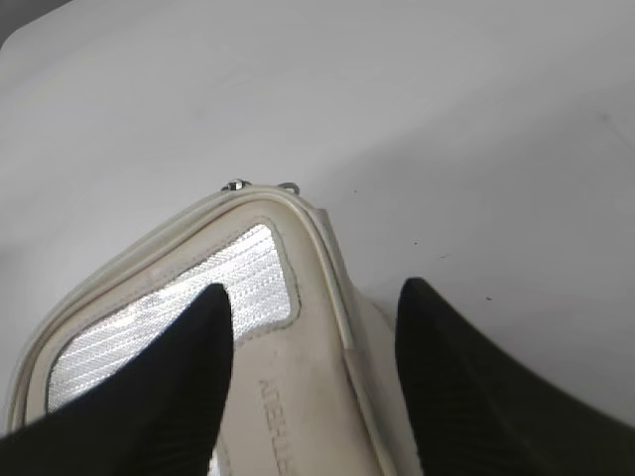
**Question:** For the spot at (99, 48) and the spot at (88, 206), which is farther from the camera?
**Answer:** The spot at (99, 48), I'd say.

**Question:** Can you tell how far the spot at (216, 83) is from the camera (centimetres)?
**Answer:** The spot at (216, 83) sits about 39 centimetres away.

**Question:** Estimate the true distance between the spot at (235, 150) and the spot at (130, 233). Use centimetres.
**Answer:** My estimate is 10 centimetres.

